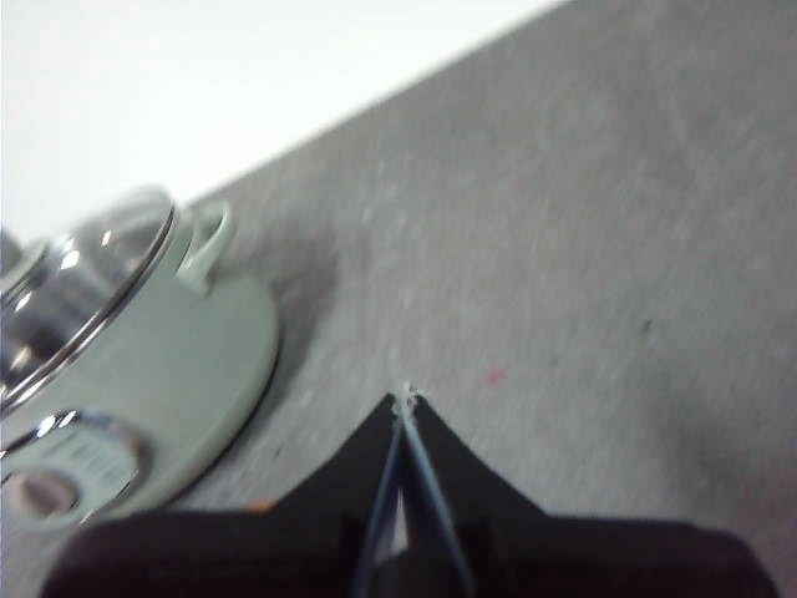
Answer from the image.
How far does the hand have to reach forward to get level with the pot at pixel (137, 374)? 18.9 centimeters forward.
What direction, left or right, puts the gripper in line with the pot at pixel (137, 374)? For the pot at pixel (137, 374), it's left.
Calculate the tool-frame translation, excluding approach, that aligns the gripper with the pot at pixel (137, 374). Move 16.4 centimeters left and 9.6 centimeters down.
